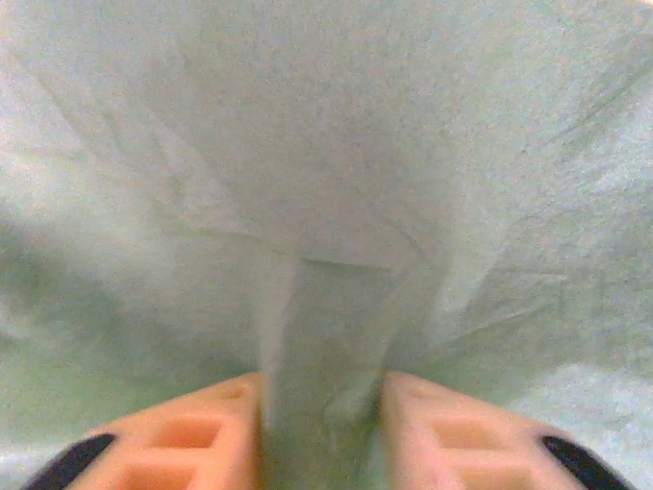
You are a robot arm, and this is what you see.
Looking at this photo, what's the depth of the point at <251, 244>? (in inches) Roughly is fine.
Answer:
3 inches
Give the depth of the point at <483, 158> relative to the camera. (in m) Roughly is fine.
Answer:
0.08 meters
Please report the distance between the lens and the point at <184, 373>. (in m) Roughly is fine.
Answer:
0.09 meters
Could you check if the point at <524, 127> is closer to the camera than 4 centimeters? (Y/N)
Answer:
N
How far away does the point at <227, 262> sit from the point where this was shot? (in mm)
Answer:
89 millimeters
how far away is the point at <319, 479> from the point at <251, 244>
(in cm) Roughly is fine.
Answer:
5 centimeters
